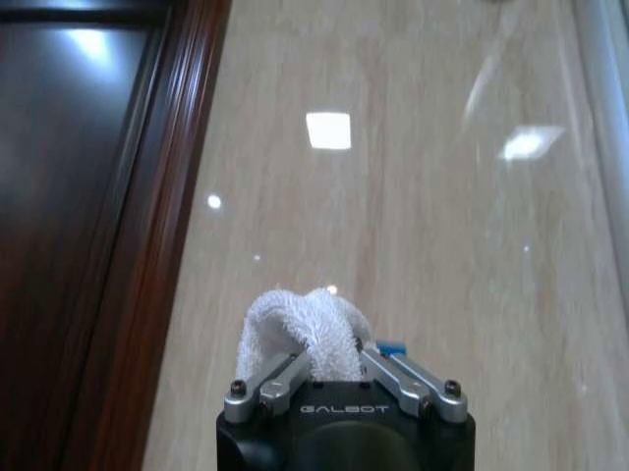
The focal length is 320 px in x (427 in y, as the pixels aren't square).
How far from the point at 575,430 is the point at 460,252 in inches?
6.39

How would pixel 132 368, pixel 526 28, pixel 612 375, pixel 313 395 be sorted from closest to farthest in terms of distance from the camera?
pixel 313 395 < pixel 612 375 < pixel 132 368 < pixel 526 28

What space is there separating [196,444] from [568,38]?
0.59 meters

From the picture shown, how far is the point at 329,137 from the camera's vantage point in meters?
0.42

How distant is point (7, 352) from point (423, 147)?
0.68 m

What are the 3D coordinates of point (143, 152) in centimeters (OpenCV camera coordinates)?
(-31.7, -11.9, 57.9)

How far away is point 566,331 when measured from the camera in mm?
326

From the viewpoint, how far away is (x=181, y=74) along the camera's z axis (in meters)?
0.46

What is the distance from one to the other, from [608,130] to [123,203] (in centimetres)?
70.8

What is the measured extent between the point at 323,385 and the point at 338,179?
28.2 centimetres

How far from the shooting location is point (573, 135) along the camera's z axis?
377 mm

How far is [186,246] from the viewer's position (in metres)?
0.41

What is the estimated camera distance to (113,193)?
1.854 feet

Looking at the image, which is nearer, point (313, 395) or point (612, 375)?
point (313, 395)

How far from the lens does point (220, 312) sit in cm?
38.1

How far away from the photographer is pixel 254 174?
0.42 meters

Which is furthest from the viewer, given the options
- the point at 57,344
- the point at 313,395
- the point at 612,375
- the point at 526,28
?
the point at 57,344

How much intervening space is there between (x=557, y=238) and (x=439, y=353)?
163 millimetres

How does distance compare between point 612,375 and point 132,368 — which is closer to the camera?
point 612,375

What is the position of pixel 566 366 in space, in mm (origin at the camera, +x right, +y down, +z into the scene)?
(249, 95, 317)

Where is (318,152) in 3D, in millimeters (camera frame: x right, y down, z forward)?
(1, -85, 416)

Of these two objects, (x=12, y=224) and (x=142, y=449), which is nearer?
(x=142, y=449)

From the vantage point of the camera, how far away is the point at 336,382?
14.5cm
